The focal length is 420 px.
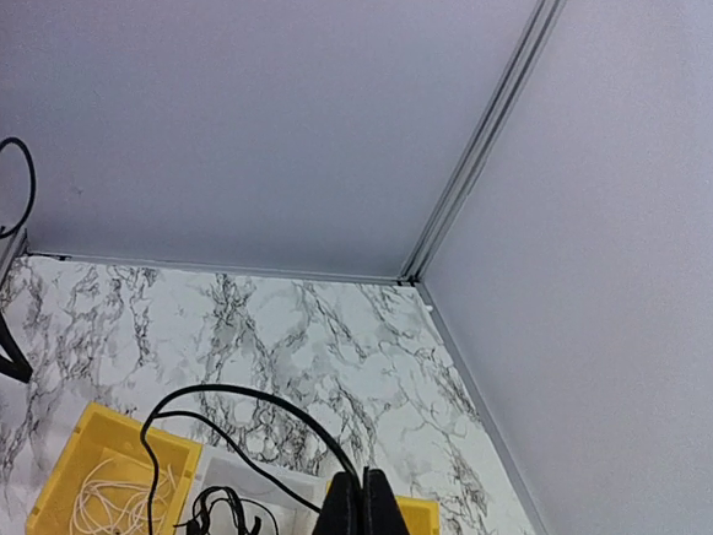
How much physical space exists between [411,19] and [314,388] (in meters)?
0.529

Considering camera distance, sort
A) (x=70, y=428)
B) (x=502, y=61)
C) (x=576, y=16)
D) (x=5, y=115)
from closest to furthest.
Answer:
(x=70, y=428)
(x=5, y=115)
(x=576, y=16)
(x=502, y=61)

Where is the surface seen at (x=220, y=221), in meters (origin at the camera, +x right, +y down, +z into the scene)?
(-0.223, -0.076, 0.668)

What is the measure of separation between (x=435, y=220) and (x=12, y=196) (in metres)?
0.744

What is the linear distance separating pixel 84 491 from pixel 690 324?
641 mm

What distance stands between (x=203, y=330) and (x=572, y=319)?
19.56 inches

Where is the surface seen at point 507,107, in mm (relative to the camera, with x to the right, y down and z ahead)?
(251, -267, 642)

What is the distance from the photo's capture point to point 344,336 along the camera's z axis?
0.635m

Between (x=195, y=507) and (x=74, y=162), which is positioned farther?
(x=74, y=162)

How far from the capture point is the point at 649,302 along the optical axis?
0.405m

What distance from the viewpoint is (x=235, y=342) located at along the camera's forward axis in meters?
0.553

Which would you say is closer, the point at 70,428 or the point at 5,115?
the point at 70,428

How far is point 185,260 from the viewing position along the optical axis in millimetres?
697

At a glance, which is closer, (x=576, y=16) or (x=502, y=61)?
(x=576, y=16)

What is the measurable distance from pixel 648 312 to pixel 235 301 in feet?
1.824

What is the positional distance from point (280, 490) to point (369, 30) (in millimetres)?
575

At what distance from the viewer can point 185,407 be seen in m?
0.450

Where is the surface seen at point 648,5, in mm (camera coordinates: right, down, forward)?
(385, -347, 391)

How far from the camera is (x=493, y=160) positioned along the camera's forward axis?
67.6cm

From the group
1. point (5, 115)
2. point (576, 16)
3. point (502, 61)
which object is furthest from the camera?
point (502, 61)

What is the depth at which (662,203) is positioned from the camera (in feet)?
1.306

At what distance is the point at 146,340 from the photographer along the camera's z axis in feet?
1.641

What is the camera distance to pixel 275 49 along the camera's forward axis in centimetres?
51.3
